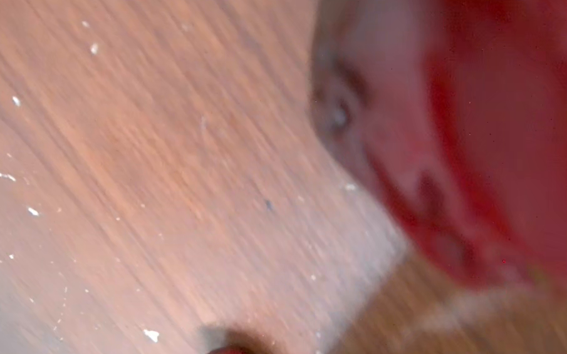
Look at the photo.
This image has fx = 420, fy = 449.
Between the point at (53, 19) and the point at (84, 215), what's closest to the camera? the point at (53, 19)
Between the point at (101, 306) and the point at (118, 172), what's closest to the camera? the point at (118, 172)
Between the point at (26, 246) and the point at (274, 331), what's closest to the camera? the point at (274, 331)
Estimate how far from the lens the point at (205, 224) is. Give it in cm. about 9.6cm
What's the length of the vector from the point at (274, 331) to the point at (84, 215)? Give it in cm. about 6.8cm
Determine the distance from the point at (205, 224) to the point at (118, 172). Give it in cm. about 2.7cm
